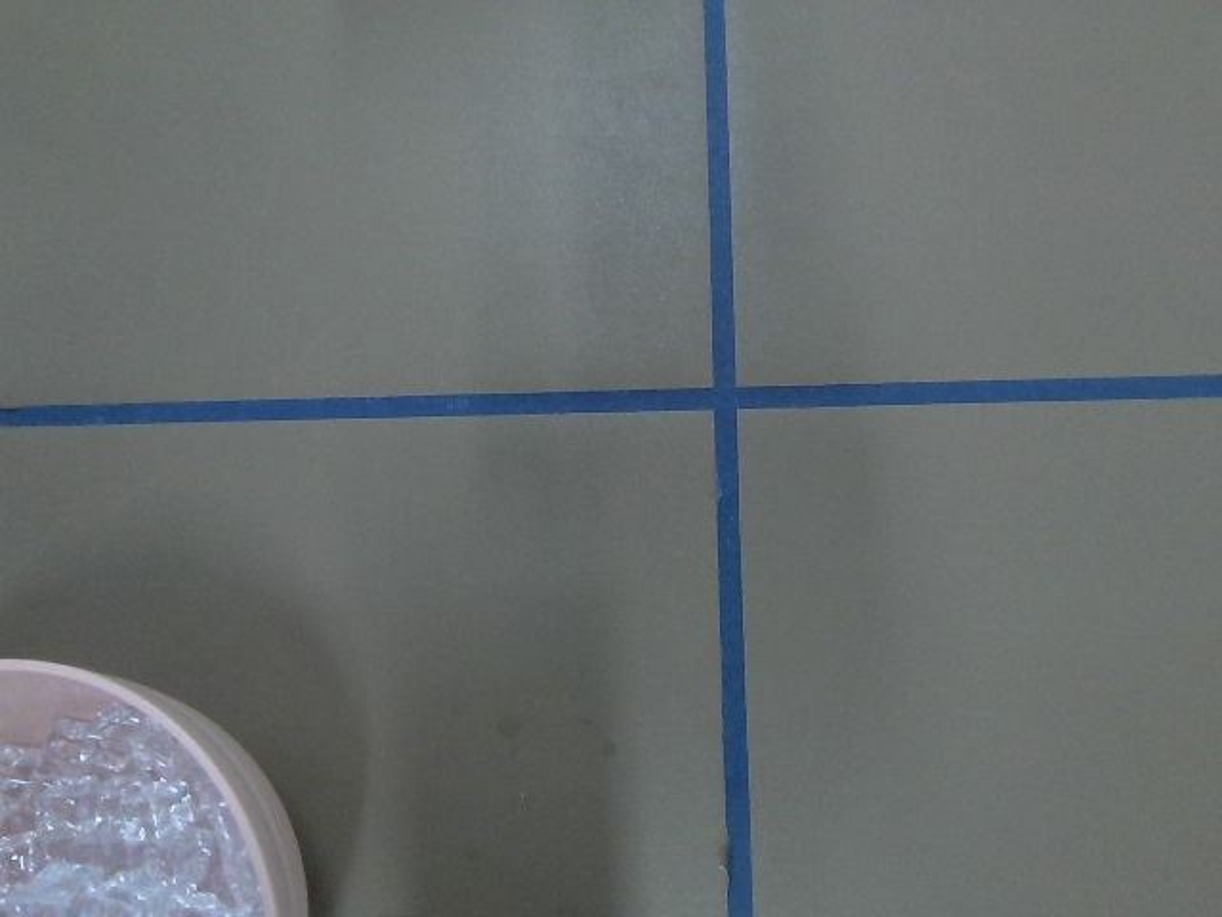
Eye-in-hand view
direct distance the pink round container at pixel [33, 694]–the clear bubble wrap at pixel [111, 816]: 5.7 centimeters
